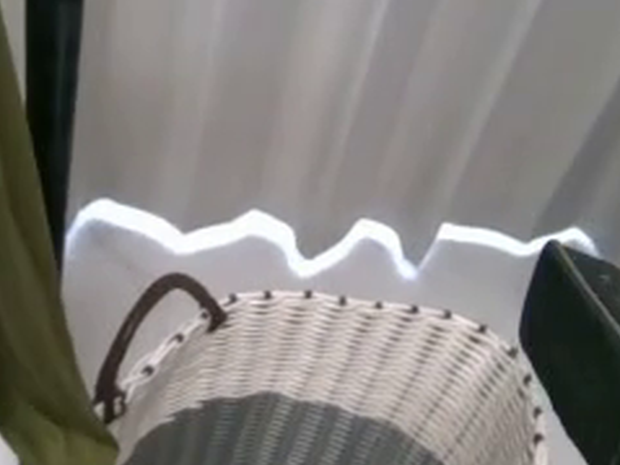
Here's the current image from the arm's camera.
Input: how much further back is pixel [245, 209] compared to pixel [226, 344]
In meters, please.
Output: 0.7
Input: how much further back is pixel [351, 240] compared to pixel [42, 328]
In meters, please.
Output: 1.0
Input: What distance separates pixel [514, 107] from the camera? In meters, please.
Output: 1.4
Input: Can you tell how far pixel [260, 214] is from the camera? In meters, please.
Output: 1.5
Input: Estimate depth: pixel [317, 118]. In meters, please.
Output: 1.3
Input: Measure pixel [245, 209] to pixel [351, 240], straight line. In meters, please.
Output: 0.2
